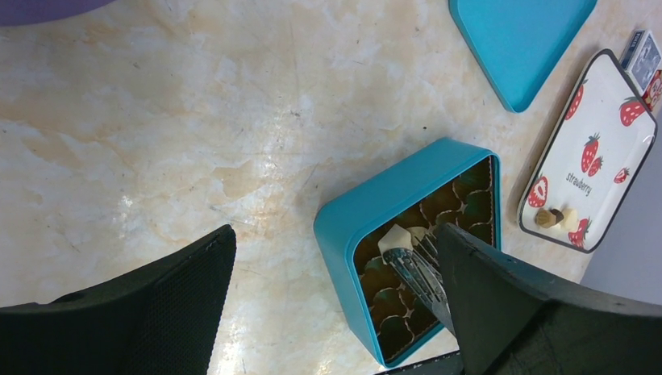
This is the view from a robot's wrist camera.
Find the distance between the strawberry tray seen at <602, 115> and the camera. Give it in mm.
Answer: Roughly 530 millimetres
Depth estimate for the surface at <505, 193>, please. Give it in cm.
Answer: Roughly 46.6 centimetres
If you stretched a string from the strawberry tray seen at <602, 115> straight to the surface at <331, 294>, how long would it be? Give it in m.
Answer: Roughly 0.507 metres
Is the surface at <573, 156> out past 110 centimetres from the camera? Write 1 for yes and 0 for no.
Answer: 0
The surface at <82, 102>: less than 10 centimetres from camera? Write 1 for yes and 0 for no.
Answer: 0
